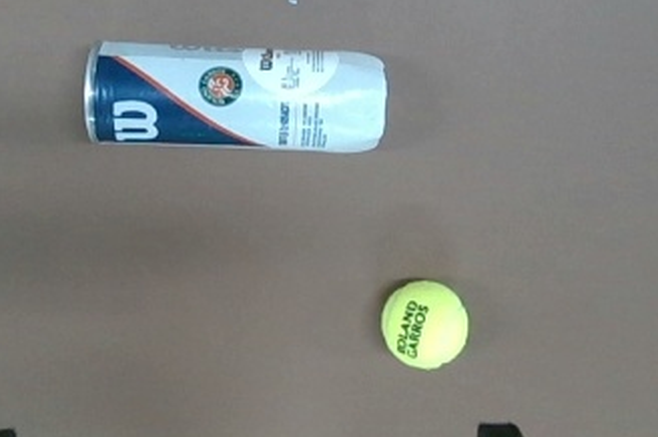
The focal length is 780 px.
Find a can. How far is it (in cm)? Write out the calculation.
Position in the image: (317, 101)
Edges: (84, 91), (383, 103)
Size in pixels = √((383 - 84)² + (103 - 91)²) = 299 px
Actual size ≈ 20.9 cm
Depth = focal length · actual size / size in pixels = 780 · 20.9 / 299 = 54.5 cm
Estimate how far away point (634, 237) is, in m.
0.646
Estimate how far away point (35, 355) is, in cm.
65.5
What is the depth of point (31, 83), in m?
0.607
